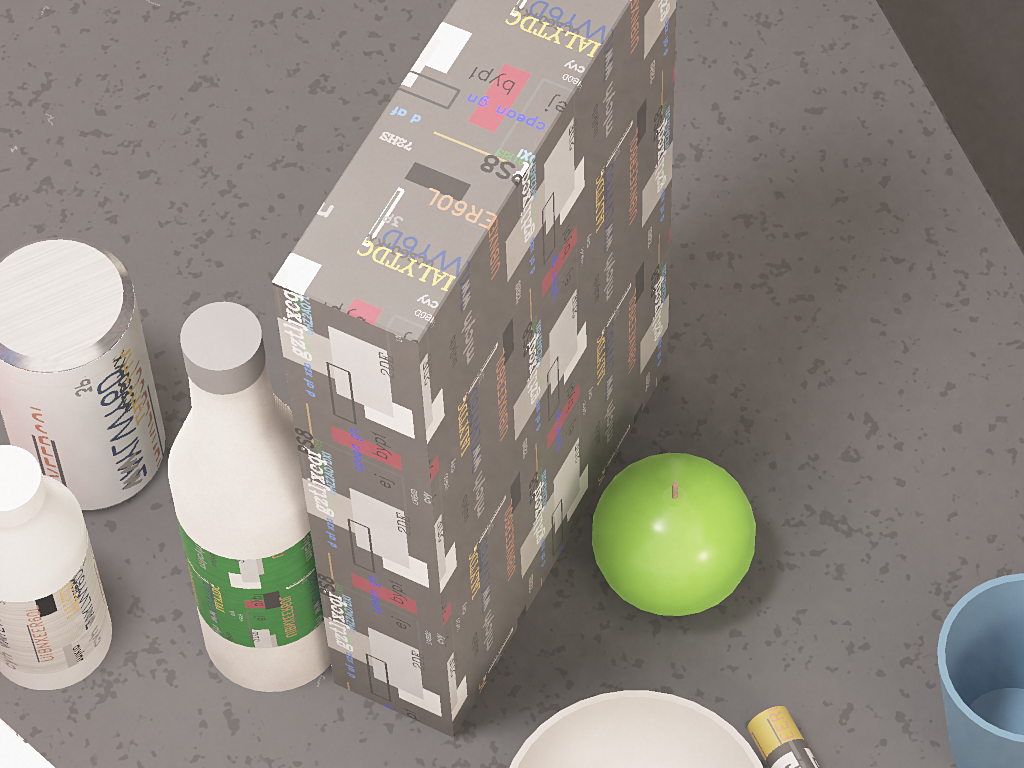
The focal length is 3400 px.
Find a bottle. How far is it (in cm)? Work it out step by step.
Pixel: (245, 509)
Opposite edges: (175, 508), (303, 488)
Size in pixels = sqrt((303 - 175)**2 + (508 - 488)**2) = 130 px
Real size ~ 5.2 cm
Distance from the camera = focal length * real size / size in pixels = 3400 * 5.2 / 130 = 136.0 cm
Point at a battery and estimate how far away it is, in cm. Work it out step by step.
Pixel: (780, 740)
Opposite edges: (762, 755), (800, 734)
Size in pixels = sqrt((800 - 762)**2 + (755 - 734)**2) = 43 px
Real size ~ 1.8 cm
Distance from the camera = focal length * real size / size in pixels = 3400 * 1.8 / 43 = 142.3 cm
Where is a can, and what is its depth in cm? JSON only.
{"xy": [78, 370], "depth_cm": 138.1}
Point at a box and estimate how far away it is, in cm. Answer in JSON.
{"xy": [478, 332], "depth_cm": 121.8}
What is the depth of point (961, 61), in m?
1.836
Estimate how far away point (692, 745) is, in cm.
139.6
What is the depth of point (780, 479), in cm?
147.9
